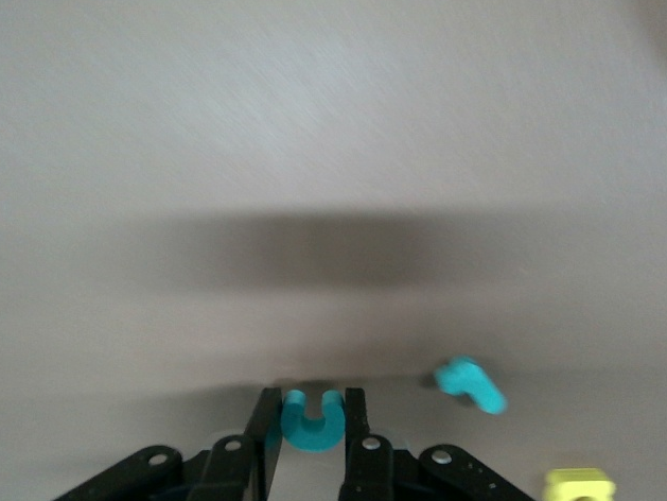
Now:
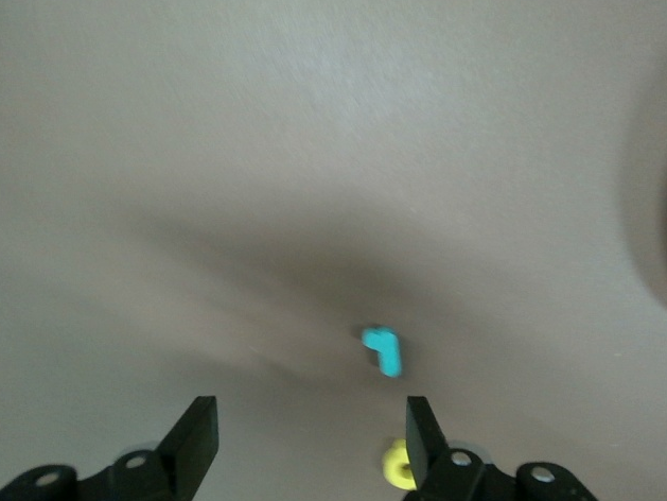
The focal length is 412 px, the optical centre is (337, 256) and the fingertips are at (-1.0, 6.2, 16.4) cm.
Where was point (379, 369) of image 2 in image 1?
[479, 409]
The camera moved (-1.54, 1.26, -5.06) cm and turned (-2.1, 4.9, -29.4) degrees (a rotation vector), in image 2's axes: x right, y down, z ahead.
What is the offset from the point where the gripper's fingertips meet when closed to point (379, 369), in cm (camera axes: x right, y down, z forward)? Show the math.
Match in image 1: (479, 409)
Lens distortion: small
Corrected for the turn = (479, 409) rotated by (2.1, -4.9, 29.4) degrees = (355, 430)
Shift in y = 430 - 369 = 61 px
Pixels from centre = 430 - 256 = 174 px
Depth = (focal length · move down - pixels from centre · move ahead) / shift = (412 · 1.26 - 174 · (-5.06)) / 61 = (519.12 - (-880.44)) / 61 = 1399.56 / 61 = 22.9 cm
Right of the camera = (x - centre x) · depth / focal length = (379 - 337) · 22.9 / 412 = 2.3 cm
Down from the camera = (y - centre y) · depth / focal length = (369 - 256) · 22.9 / 412 = 6.3 cm
From the fingertips = (right, down, depth) - fingertips = (2.3, 6.3, 22.9) - (-1.0, 6.2, 16.4) = (3.3, 0.1, 6.5) cm
Would closing now pinch that exact spot? no
